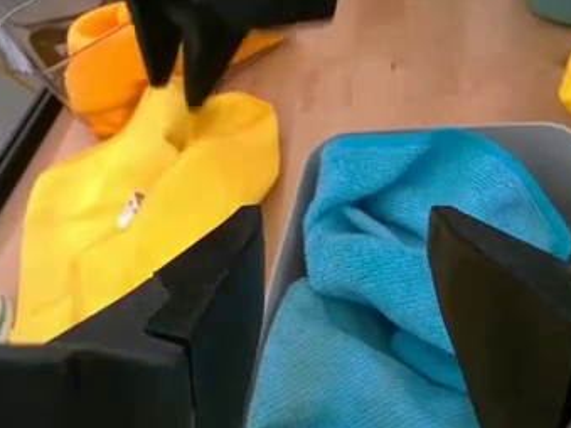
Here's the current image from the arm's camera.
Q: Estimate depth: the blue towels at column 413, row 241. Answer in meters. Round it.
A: 0.24
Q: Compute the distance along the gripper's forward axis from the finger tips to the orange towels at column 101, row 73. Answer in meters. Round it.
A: 0.35
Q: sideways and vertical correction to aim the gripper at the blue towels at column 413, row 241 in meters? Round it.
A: right by 0.04, down by 0.07
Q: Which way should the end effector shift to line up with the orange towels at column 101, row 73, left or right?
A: left
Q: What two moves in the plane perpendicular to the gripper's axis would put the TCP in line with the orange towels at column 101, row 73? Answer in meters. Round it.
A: left by 0.18, down by 0.04
